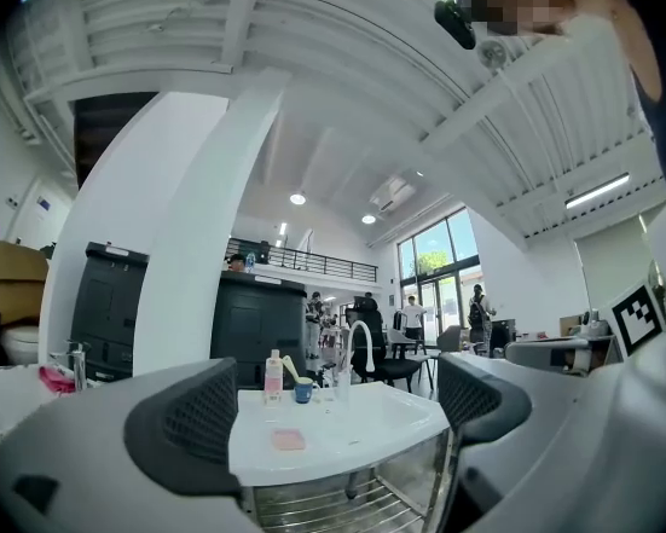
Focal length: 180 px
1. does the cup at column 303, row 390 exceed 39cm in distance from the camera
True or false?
True
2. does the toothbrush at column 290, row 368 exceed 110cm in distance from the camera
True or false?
False
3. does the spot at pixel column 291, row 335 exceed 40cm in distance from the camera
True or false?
True
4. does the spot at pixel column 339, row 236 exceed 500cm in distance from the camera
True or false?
True
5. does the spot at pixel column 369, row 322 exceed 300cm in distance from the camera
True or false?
False
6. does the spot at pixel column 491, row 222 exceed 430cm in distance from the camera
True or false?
False
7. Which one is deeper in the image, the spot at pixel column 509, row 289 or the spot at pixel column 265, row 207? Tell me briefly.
It would be the spot at pixel column 265, row 207.
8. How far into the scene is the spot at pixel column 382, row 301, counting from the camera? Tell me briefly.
Around 716cm.
